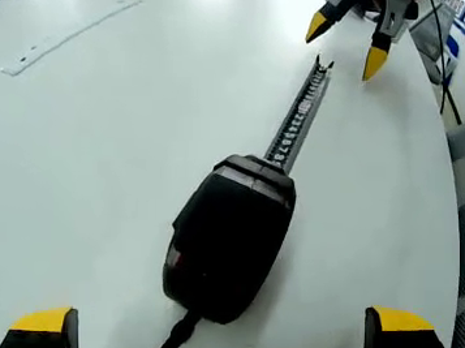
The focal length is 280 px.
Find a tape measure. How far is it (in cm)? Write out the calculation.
Location: (229, 236)
Endpoints: (165, 255), (253, 299)
Size in the image = √((253 - 165)² + (299 - 255)²) = 98 px
Physical size ≈ 4.1 cm
Distance from the camera = focal length × physical size / size in the image = 280 × 4.1 / 98 = 11.7 cm
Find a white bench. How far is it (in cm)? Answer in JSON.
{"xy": [14, 168], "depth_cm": 20.0}
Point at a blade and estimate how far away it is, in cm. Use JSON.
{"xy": [300, 115], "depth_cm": 26.8}
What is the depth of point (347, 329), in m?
0.167
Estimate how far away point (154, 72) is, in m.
0.296
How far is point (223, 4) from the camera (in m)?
0.458
